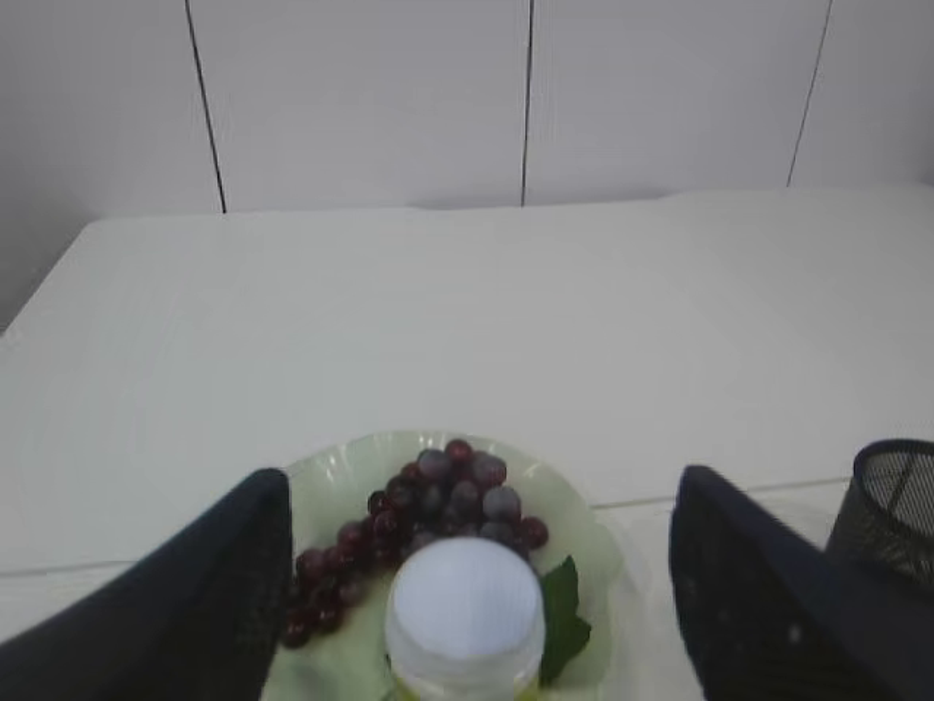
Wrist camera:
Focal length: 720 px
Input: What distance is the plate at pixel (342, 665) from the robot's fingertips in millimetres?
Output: 302 mm.
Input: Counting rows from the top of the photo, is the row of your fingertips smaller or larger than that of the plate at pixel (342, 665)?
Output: Smaller.
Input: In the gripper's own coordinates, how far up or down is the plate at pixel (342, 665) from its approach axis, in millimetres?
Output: 225 mm down.
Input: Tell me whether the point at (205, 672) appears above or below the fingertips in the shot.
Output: Below.
